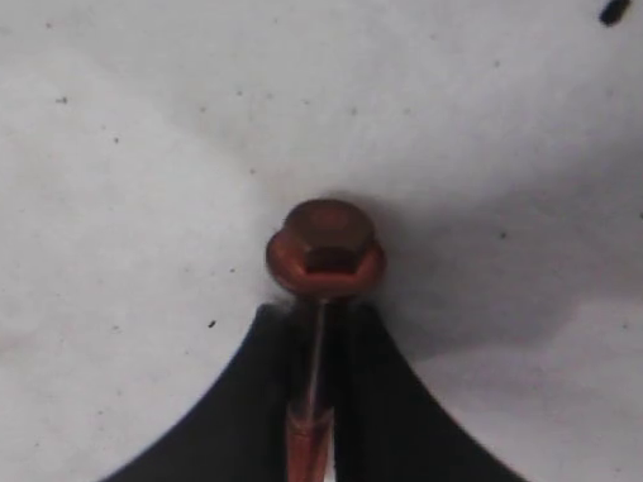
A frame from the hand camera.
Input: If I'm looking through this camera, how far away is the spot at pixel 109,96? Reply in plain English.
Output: 111 mm.
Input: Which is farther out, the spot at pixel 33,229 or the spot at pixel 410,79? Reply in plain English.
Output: The spot at pixel 33,229 is further.
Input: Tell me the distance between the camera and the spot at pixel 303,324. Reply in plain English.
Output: It's 114 mm away.
